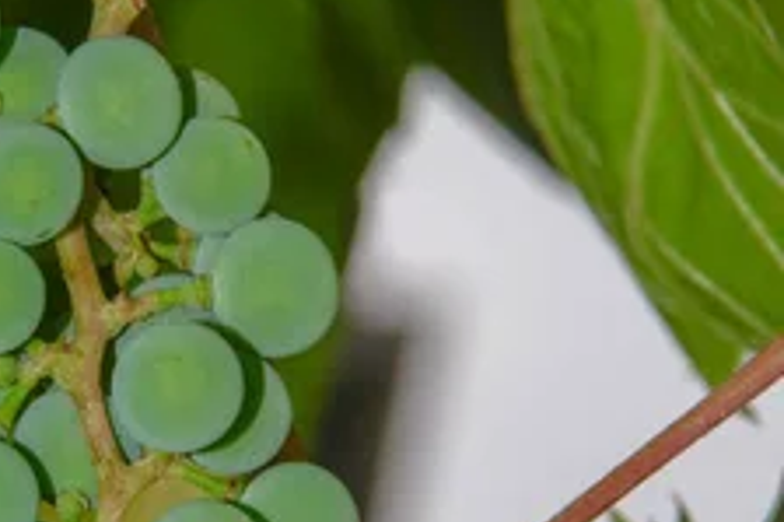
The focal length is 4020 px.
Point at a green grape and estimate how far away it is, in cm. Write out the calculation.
Position in the image: (274, 285)
Edges: (257, 222), (295, 352)
Apparent size = √((295 − 257)² + (352 − 222)²) = 135 px
True size ≈ 1.2 cm
Distance = focal length × true size ÷ apparent size = 4020 × 1.2 ÷ 135 = 35.7 cm
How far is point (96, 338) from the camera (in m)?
0.356
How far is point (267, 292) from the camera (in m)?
0.356
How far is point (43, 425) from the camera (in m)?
0.358
